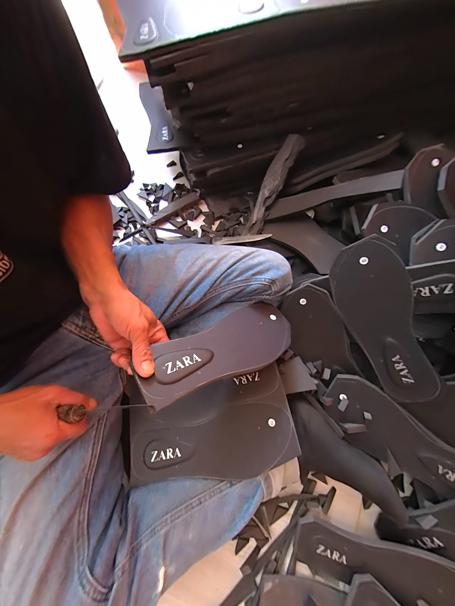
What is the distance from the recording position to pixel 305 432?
36.6 cm

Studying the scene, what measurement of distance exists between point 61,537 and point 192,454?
0.167 m

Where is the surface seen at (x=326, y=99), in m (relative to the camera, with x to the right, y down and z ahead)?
(0.203, -0.417, 0.441)

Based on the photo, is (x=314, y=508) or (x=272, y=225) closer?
(x=314, y=508)

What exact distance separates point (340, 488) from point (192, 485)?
0.895ft

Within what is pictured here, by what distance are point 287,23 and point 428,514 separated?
0.773m

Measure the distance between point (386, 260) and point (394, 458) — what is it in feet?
1.030

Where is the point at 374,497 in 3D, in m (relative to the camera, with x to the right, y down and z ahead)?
(0.226, 0.298, 0.330)

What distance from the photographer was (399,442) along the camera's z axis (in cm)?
34.3

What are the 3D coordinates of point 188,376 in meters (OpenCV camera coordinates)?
(-0.049, 0.092, 0.268)

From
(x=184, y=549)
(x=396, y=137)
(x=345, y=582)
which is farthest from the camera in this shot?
(x=396, y=137)

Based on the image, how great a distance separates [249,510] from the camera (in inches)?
12.63

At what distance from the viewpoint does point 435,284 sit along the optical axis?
0.967ft

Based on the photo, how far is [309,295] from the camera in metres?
0.370

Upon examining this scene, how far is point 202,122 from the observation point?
447 millimetres

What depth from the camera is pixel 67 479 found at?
0.276 m

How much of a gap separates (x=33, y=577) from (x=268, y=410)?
12.67 inches

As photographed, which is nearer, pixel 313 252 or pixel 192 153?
pixel 313 252

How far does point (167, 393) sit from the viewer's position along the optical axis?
248 mm

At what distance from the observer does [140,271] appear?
0.388m

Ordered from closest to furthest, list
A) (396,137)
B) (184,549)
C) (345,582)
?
(184,549) < (345,582) < (396,137)

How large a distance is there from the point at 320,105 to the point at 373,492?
715mm

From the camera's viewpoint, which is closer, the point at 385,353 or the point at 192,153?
the point at 385,353
